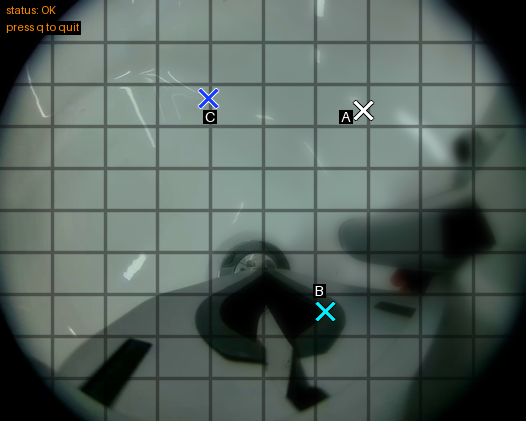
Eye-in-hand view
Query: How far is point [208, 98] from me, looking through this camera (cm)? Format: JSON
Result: {"result_cm": 13.3}
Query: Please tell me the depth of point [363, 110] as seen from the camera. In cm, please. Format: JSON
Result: {"result_cm": 13.3}
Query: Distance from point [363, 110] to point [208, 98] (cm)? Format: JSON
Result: {"result_cm": 23.7}
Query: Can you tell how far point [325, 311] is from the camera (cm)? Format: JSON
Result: {"result_cm": 4.8}
